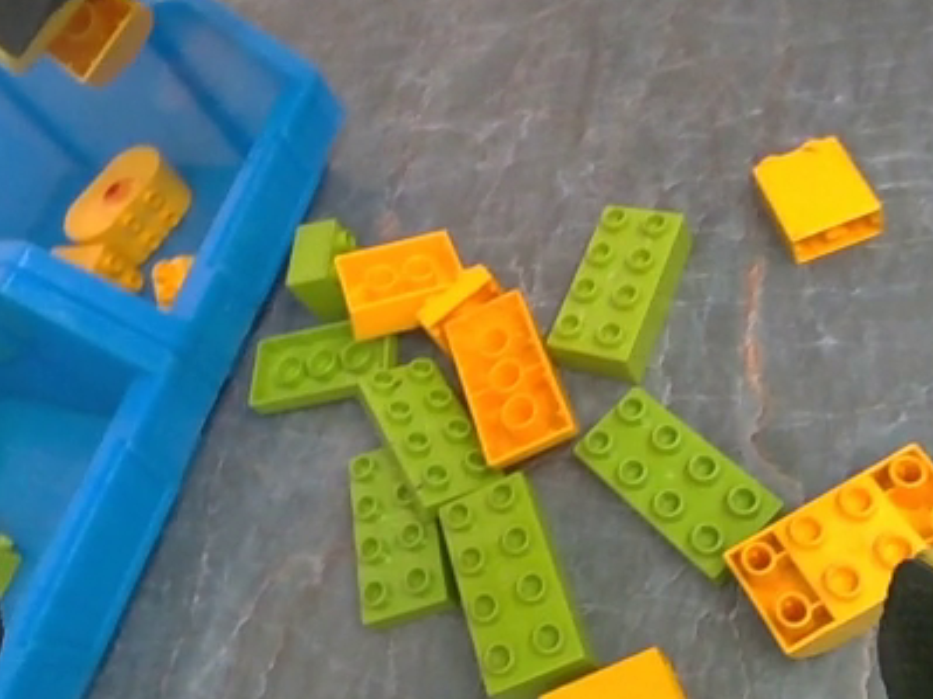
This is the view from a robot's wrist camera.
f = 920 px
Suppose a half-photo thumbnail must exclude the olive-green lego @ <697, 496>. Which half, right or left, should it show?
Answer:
Left
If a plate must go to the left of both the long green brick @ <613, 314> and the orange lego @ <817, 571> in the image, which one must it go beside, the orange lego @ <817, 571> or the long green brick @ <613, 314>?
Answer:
The long green brick
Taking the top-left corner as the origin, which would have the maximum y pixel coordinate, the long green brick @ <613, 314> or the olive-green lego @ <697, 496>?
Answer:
The olive-green lego
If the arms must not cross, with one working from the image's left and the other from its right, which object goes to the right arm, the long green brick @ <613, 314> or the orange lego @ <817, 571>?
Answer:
The orange lego
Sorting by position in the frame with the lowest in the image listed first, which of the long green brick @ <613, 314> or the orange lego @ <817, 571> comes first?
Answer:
The orange lego
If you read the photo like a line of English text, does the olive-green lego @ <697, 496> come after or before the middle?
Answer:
After
